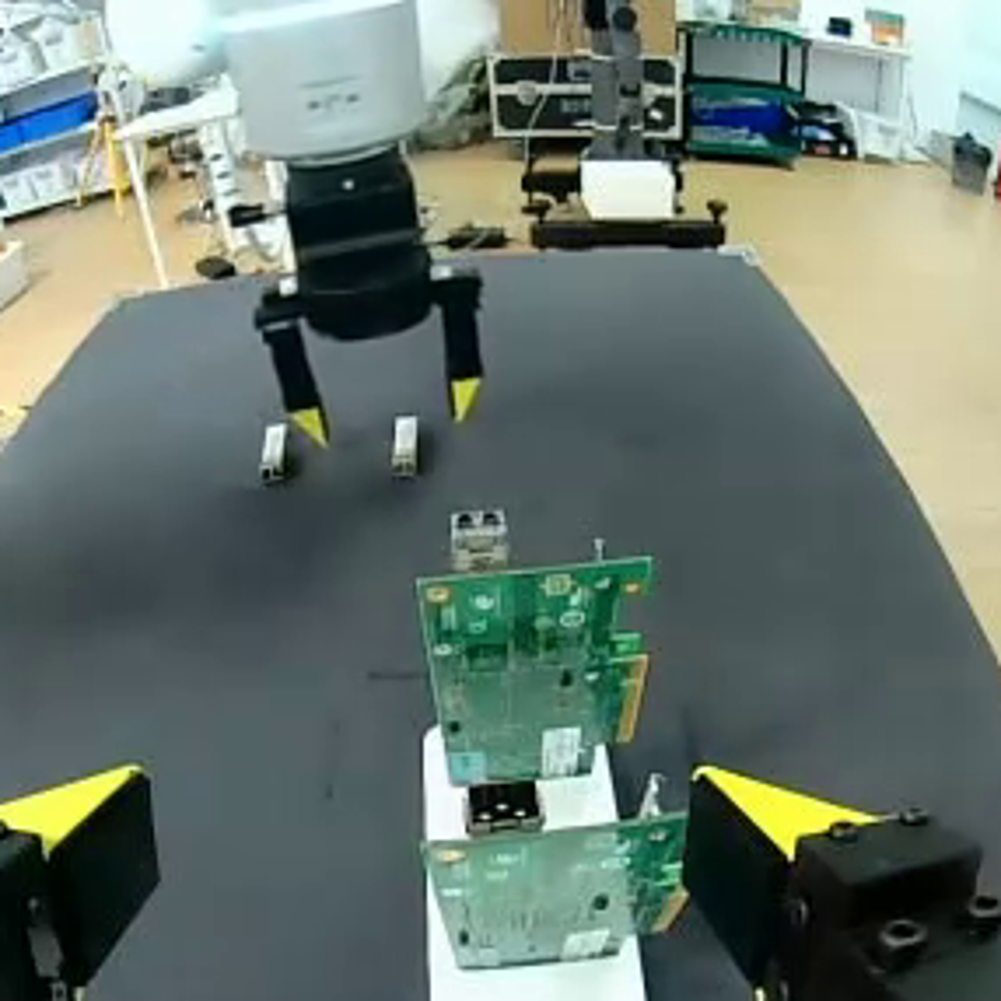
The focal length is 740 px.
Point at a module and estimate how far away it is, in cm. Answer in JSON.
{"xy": [537, 670], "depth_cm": 22.4}
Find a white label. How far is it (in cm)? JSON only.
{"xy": [558, 747], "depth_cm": 25.6}
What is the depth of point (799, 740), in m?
0.298
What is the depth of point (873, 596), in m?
0.351
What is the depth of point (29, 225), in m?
3.715
